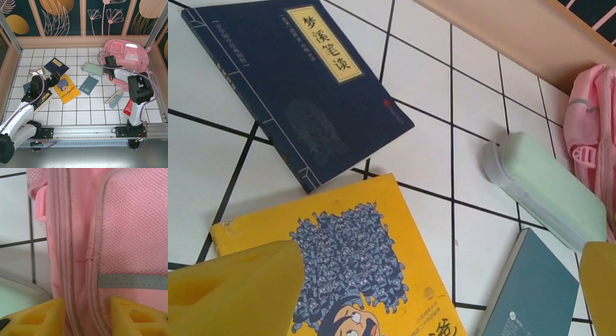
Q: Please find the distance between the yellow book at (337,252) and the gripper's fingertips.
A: about 17.8 cm
